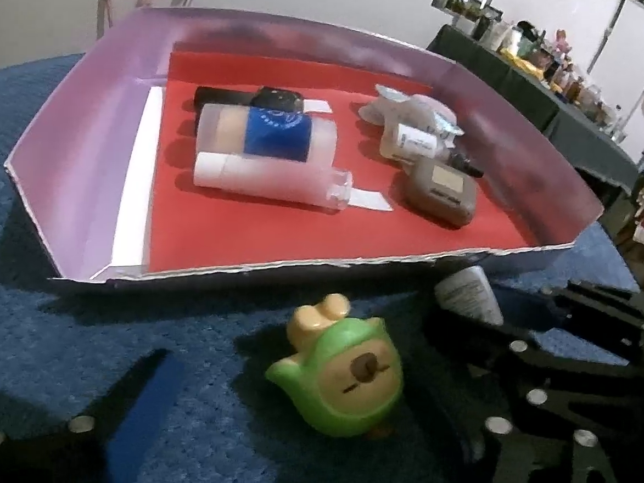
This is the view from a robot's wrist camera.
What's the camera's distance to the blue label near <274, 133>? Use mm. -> 168 mm.
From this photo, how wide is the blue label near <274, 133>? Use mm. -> 34 mm.
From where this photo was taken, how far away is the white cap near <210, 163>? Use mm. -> 162 mm.
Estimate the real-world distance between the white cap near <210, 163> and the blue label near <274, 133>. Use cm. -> 3.7 cm.
